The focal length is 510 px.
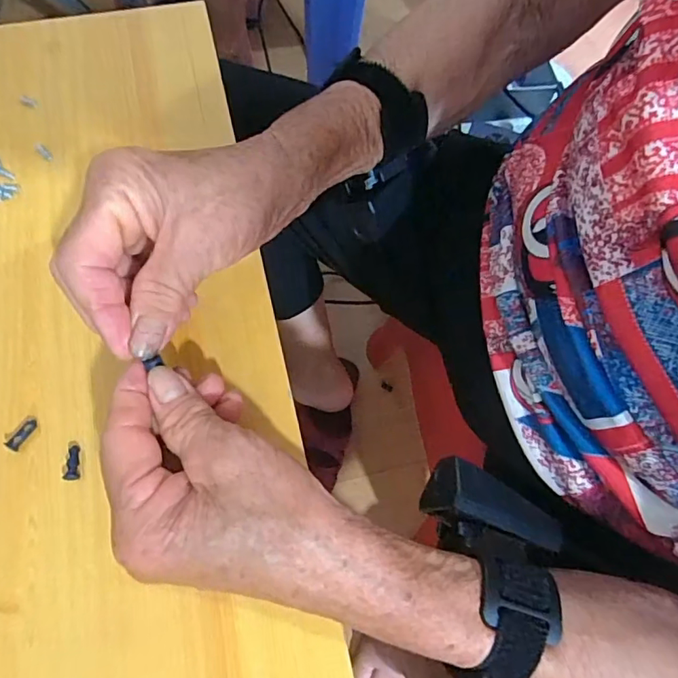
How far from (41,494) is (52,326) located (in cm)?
9.1

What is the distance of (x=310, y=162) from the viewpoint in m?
0.249

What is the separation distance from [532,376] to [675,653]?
0.135 meters

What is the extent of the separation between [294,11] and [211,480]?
117.2 centimetres

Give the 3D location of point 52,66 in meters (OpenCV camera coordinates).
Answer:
(-0.203, -0.193, 0.362)

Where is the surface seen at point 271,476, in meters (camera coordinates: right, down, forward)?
(-0.026, 0.052, 0.193)

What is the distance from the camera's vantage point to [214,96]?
352mm

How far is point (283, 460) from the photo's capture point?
0.199 m

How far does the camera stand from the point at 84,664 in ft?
0.721

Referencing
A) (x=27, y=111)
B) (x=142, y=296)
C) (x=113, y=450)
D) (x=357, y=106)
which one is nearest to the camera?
(x=113, y=450)

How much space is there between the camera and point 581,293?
0.784ft

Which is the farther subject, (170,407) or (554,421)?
(554,421)

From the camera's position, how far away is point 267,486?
7.54 inches

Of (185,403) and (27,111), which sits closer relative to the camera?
(185,403)

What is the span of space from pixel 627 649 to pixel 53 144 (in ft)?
1.370

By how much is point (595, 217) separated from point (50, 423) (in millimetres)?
279

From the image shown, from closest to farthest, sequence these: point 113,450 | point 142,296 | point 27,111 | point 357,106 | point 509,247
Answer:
point 113,450 → point 142,296 → point 357,106 → point 509,247 → point 27,111

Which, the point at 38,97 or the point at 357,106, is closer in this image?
the point at 357,106

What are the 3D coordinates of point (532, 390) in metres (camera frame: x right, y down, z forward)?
(0.109, 0.029, 0.288)

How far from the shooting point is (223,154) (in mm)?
231

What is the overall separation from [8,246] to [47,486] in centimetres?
14.8

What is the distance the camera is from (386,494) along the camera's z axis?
0.728 meters

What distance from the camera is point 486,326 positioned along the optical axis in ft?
1.013
